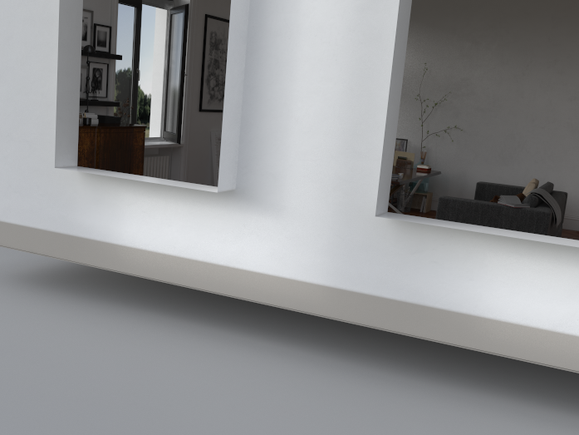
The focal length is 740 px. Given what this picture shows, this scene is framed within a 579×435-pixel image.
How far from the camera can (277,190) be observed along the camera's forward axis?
19.1ft

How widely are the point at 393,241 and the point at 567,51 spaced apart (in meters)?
7.18

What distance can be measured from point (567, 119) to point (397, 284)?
23.0ft

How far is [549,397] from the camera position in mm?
5589

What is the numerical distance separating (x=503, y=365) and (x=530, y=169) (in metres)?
6.09

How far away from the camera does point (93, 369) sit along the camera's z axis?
5.27 metres

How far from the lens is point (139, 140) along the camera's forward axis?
8072 mm

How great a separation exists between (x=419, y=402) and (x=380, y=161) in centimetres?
176

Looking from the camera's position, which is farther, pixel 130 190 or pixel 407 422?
pixel 130 190

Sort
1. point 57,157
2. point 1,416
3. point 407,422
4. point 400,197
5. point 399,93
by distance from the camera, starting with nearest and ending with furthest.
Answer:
point 1,416, point 407,422, point 399,93, point 57,157, point 400,197

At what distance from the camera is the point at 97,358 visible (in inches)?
217

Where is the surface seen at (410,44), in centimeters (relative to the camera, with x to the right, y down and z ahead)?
(197, -281, 1217)

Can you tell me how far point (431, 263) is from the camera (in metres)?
5.39

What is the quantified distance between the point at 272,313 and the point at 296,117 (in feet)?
7.19

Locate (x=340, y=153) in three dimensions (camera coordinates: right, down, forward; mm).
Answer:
(380, -481, 5579)

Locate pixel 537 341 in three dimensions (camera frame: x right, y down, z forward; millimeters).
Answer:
(1715, 857, 5146)

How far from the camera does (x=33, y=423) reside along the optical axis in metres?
4.36

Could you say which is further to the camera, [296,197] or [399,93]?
[296,197]

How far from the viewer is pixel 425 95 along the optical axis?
1216 cm

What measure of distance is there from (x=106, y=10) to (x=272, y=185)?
3691 millimetres

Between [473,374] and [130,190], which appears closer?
[473,374]

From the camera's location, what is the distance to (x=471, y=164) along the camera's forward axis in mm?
11988

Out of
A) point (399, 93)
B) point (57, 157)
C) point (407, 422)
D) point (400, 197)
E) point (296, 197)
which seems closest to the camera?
point (407, 422)
